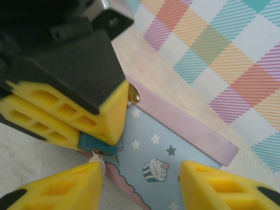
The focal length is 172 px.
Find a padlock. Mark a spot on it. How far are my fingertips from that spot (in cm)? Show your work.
Where the fingertips would meet: at (140, 170), depth ≈ 9.3 cm
Padlock: at (95, 145), depth ≈ 10.1 cm
Ahead = object depth - fingertip depth = 10.1 - 9.3 = 0.8 cm
Right of the fingertips ≈ -2.6 cm
Down from the fingertips ≈ -1.2 cm
Distance = sqrt(ahead^2 + right^2 + down^2) = sqrt(0.8^2 + (-2.6)^2 + (-1.2)^2) = 3.0 cm
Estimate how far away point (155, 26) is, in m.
0.61
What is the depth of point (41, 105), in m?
0.08
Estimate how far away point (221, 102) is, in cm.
52.3
